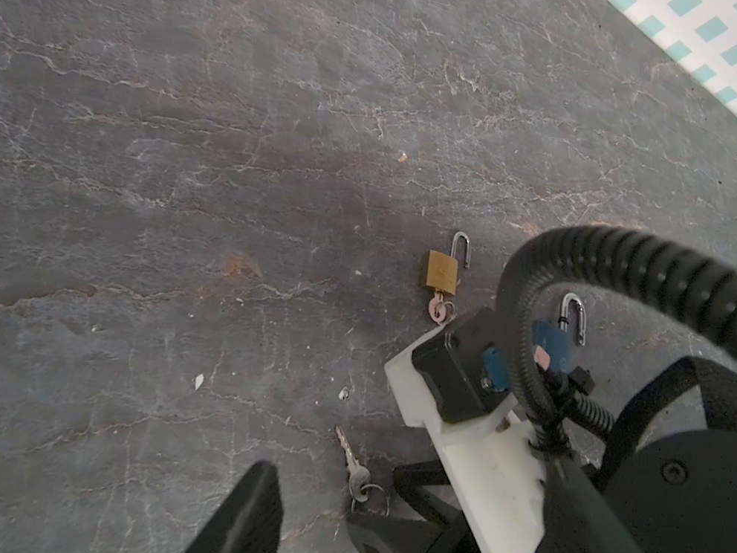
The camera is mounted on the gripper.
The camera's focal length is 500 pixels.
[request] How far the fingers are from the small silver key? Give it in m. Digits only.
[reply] 0.209
